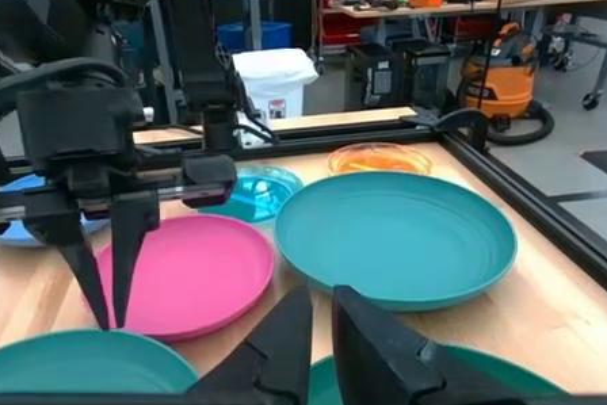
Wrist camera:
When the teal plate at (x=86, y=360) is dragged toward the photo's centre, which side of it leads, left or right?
right
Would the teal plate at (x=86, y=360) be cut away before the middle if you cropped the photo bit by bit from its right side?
no
